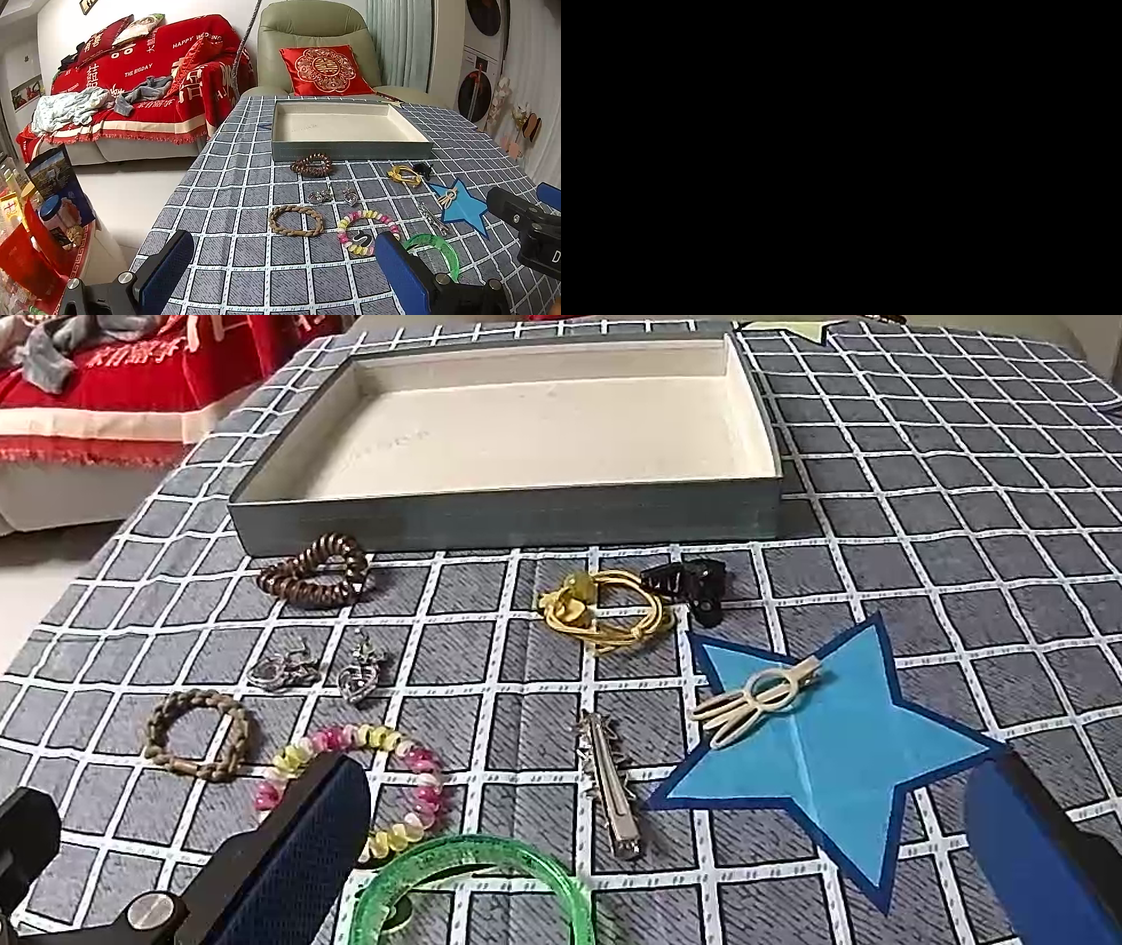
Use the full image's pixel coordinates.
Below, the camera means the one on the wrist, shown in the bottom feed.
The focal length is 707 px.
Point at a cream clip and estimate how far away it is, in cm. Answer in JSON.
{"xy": [757, 693], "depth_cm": 26.8}
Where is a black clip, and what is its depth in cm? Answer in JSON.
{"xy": [682, 579], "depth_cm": 30.7}
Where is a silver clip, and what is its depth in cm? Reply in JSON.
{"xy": [612, 779], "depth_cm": 22.8}
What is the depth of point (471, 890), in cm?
20.1
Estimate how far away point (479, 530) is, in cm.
33.4
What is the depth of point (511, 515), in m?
0.328
